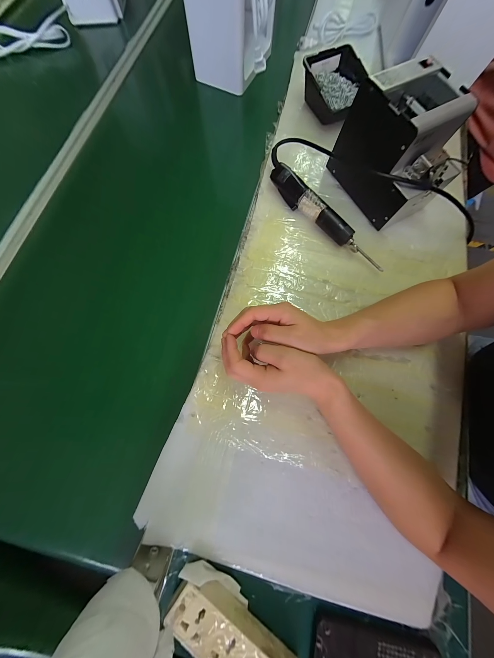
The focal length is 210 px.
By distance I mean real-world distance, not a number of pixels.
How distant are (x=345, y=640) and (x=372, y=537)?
11.7 cm

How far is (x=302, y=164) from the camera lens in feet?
1.465

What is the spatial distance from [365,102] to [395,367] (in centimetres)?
42.1

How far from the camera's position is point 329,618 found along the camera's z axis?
27.3cm

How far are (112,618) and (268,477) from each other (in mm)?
195

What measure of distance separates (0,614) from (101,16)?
4.254ft

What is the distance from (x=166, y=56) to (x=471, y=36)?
63.8 cm

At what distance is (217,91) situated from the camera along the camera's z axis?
536 millimetres

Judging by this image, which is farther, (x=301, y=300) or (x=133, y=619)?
(x=301, y=300)

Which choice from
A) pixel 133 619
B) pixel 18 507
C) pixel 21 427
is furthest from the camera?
pixel 21 427

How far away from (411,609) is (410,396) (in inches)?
10.61

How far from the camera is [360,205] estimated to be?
16.45 inches

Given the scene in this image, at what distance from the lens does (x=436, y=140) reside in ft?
1.085

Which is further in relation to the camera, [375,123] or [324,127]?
[324,127]

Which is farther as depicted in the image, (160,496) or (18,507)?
(18,507)

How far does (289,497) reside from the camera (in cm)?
29.9

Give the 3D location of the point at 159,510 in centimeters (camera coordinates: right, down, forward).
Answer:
(-11.8, 24.3, 28.1)

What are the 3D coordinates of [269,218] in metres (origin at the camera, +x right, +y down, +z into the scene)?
(0.046, -0.220, 0.416)

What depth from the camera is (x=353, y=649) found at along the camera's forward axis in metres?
0.262

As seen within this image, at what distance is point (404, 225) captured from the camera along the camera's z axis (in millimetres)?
422

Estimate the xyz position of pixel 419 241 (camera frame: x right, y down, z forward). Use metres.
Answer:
(0.344, -0.175, 0.417)

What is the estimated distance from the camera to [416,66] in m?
0.314

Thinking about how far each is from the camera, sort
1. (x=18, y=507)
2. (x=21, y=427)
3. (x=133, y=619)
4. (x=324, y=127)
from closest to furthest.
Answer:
(x=133, y=619) → (x=18, y=507) → (x=21, y=427) → (x=324, y=127)
